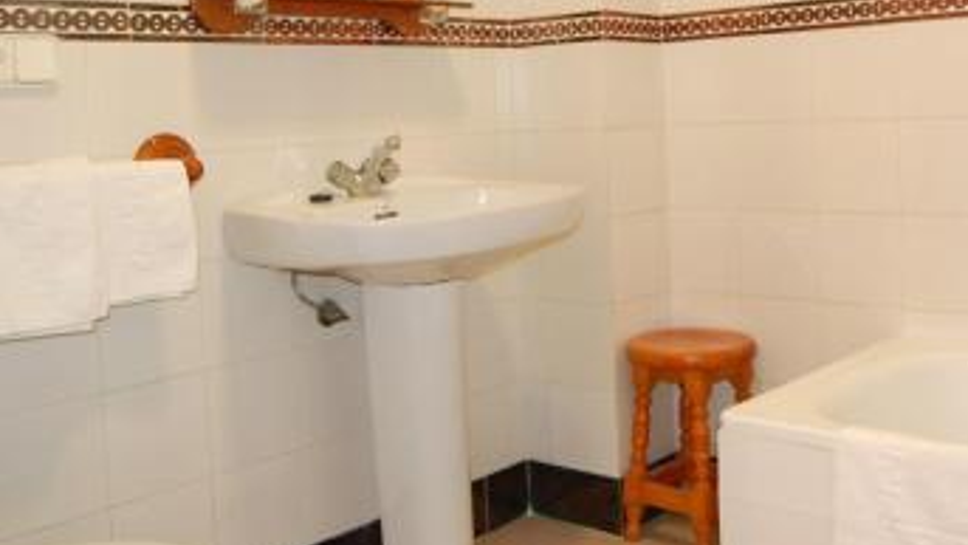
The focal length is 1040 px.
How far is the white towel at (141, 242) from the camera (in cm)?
180.3
